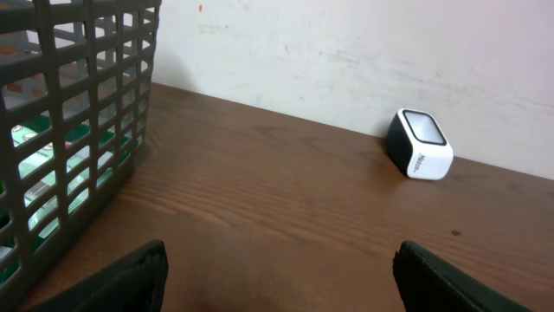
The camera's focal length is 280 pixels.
The camera is separated from the spot at pixel (191, 221) by 31 centimetres.
From the camera's viewpoint, the farther of the spot at pixel (168, 125) and the spot at pixel (425, 258) is the spot at pixel (168, 125).
The vector from the spot at pixel (221, 142) to the spot at pixel (28, 17) has a length of 33 centimetres.
In this image, the depth of the spot at pixel (414, 112) is roughly 54 centimetres.
The camera's distance to the spot at pixel (221, 142) comes out to 46 centimetres.
The distance separating the spot at pixel (425, 258) and the spot at pixel (305, 176) is roughly 36 centimetres.
The spot at pixel (191, 221) lies at a distance from the spot at pixel (168, 125) of about 22 centimetres.
